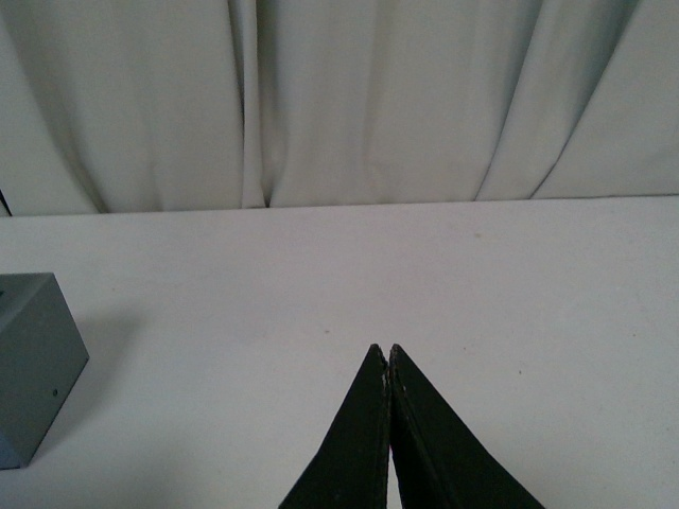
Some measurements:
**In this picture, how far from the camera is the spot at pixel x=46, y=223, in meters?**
Its depth is about 0.542 meters.

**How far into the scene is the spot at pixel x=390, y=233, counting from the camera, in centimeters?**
Around 51.8 centimeters.

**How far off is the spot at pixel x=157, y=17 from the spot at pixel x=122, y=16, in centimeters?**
That's roughly 3.7 centimeters.

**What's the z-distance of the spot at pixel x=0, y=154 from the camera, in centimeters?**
About 49.3 centimeters.

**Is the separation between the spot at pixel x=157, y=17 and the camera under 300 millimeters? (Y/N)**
N.

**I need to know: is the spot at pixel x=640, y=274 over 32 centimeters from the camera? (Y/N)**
Y.

